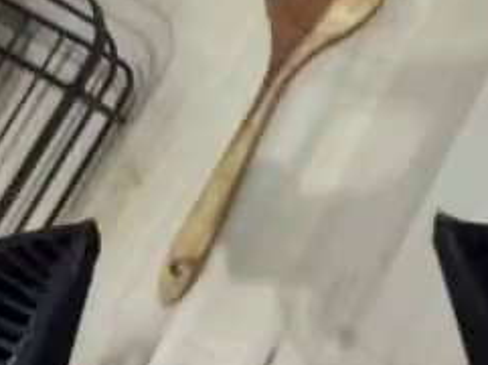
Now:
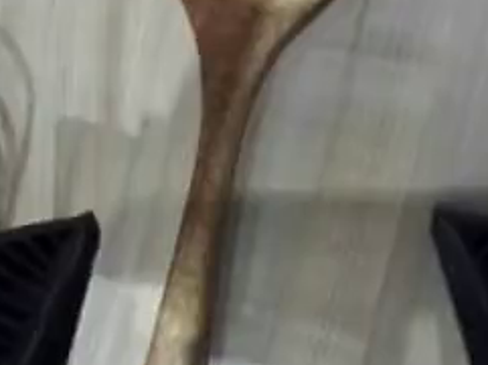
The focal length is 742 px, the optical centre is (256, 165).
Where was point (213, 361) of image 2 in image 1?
[233, 210]
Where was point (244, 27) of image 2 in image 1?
[298, 37]
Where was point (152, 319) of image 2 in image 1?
[205, 182]
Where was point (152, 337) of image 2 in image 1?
[203, 190]
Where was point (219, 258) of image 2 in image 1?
[253, 153]
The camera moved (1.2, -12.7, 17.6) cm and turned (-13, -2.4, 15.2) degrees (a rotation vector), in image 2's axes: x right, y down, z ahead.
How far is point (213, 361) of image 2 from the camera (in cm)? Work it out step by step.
Match in image 1: (233, 210)
Lens distortion: small
Without the rotation = (233, 210) rotated by (13, 2.4, -15.2) degrees = (254, 43)
Disparity in y = 43 - 361 = -318 px
Pixels from centre = 43 - 165 = -122 px
Depth = (focal length * move down - pixels from centre * move ahead) / disparity = (742 * (-12.7) - (-122) * 17.6) / (-318) = (-9423.4 - (-2147.2)) / (-318) = -7276.2 / (-318) = 22.9 cm
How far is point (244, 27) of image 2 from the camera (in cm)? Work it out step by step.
Match in image 1: (298, 37)
Lens distortion: small
Without the rotation = (298, 37) rotated by (13, 2.4, -15.2) degrees = (272, -157)
Disparity in y = -157 - 27 = -184 px
Pixels from centre = -157 - 165 = -322 px
Depth = (focal length * move down - pixels from centre * move ahead) / disparity = (742 * (-12.7) - (-322) * 17.6) / (-184) = (-9423.4 - (-5667.2)) / (-184) = -3756.2 / (-184) = 20.4 cm
